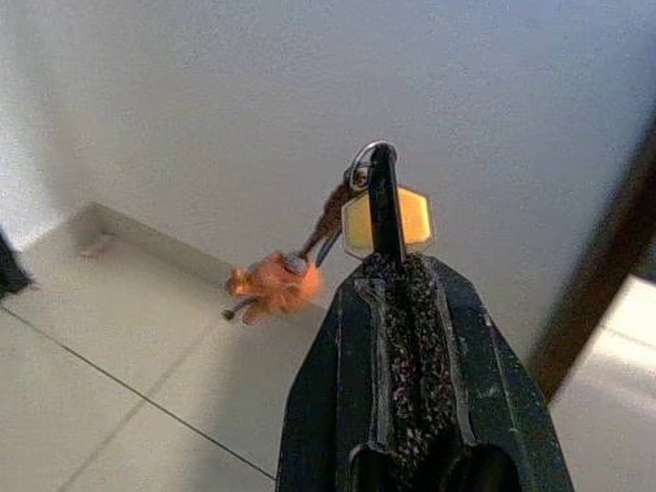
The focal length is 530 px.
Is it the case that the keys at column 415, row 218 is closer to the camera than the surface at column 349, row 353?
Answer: no
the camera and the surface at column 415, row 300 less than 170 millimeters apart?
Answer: yes
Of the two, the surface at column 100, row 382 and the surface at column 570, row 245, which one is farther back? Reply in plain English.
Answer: Between the surface at column 100, row 382 and the surface at column 570, row 245, the greater distance from the camera belongs to the surface at column 100, row 382.
